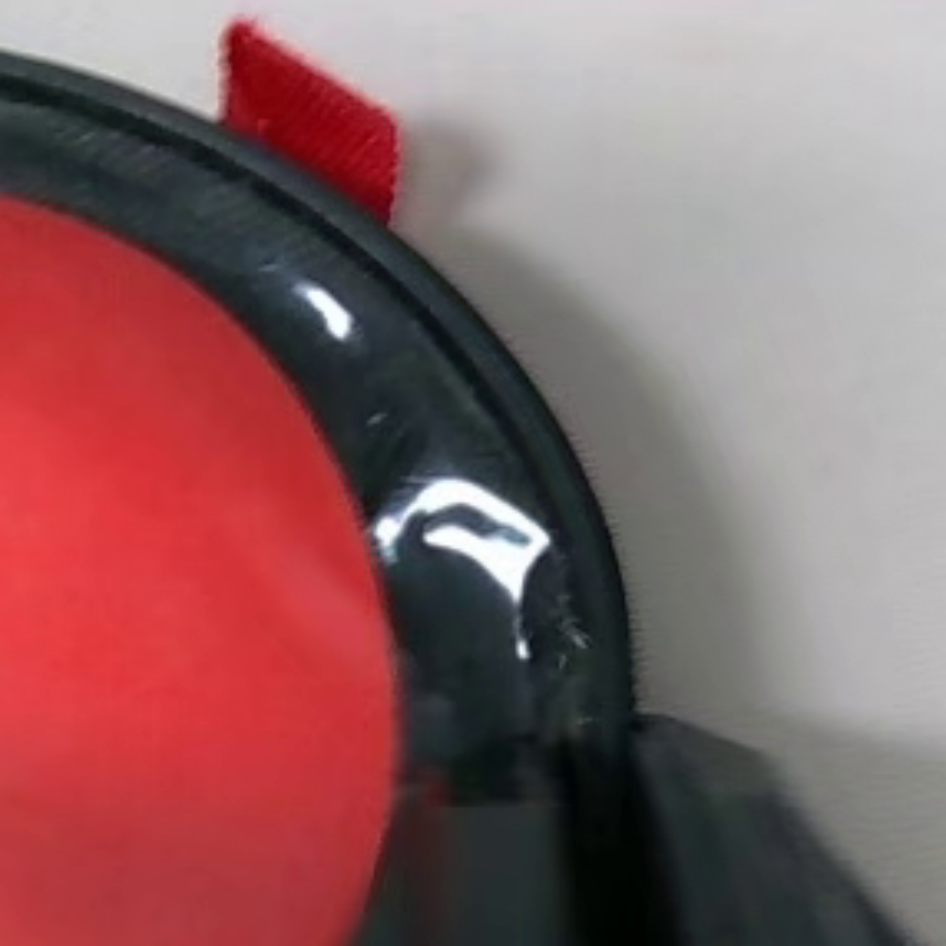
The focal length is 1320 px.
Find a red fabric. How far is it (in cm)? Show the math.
Location: (282, 100)
Edge pixels: (221, 63), (399, 177)
Size in pixels = sqrt((399 - 221)^2 + (177 - 63)^2) = 211 px
True size ≈ 2.2 cm
Depth = focal length * true size / size in pixels = 1320 * 2.2 / 211 = 13.8 cm
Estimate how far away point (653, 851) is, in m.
0.083
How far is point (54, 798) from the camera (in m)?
0.114
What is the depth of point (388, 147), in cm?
13.2
